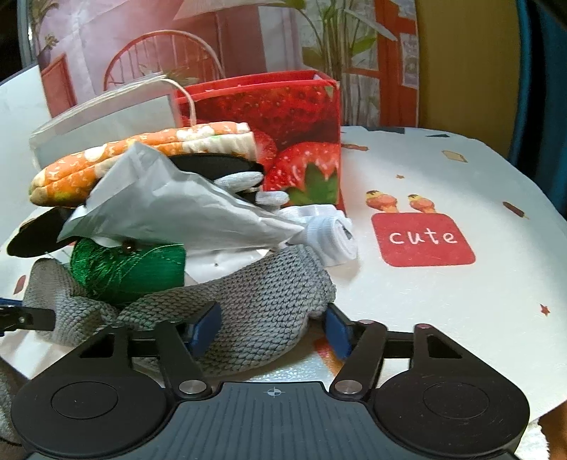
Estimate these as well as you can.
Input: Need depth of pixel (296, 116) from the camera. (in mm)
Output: 215 mm
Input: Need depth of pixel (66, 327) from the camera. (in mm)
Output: 129 mm
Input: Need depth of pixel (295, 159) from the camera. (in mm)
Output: 244 mm
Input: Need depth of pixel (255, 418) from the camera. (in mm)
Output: 47 mm
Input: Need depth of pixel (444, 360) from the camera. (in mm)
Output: 60 mm
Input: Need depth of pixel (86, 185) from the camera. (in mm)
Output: 137 mm
